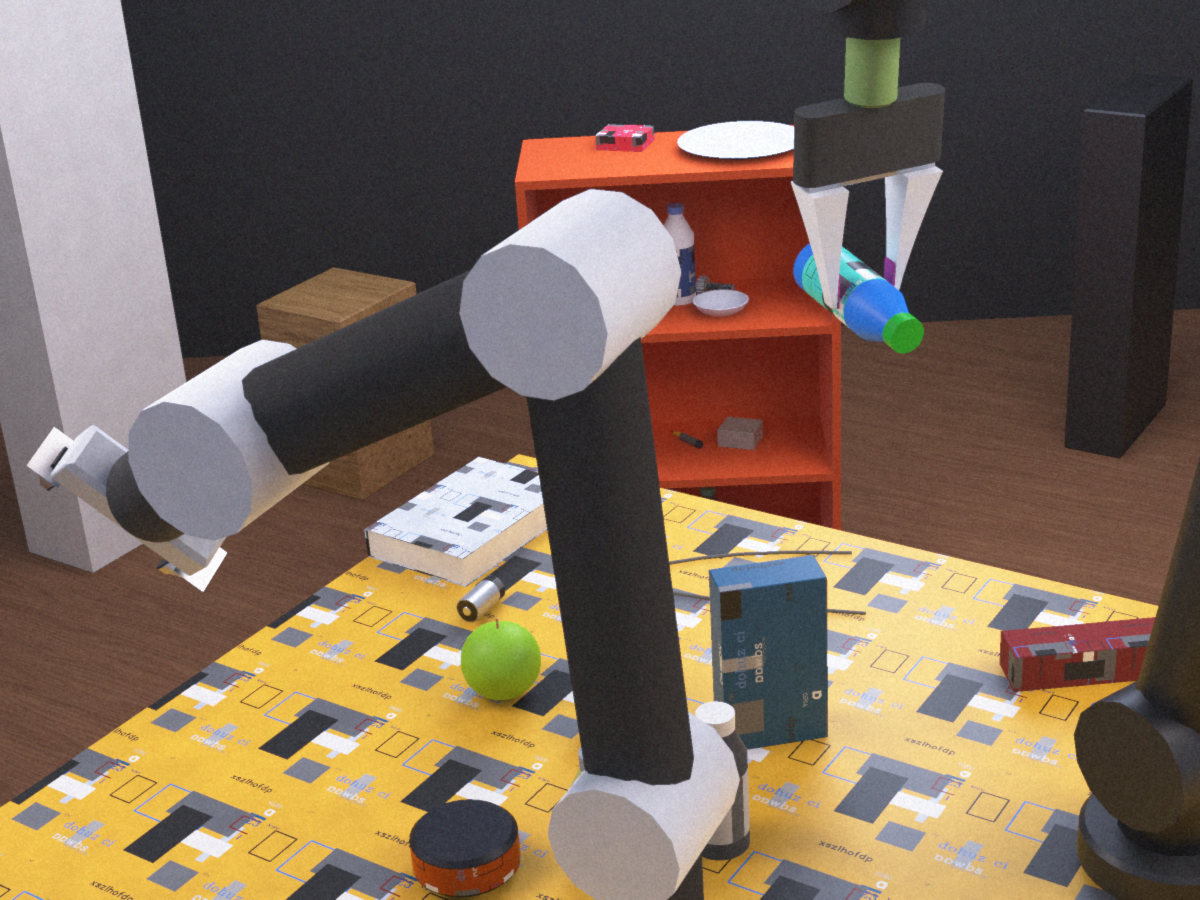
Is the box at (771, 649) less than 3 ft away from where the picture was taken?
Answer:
no
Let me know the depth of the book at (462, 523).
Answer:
6.1 ft
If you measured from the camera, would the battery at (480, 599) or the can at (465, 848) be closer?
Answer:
the can
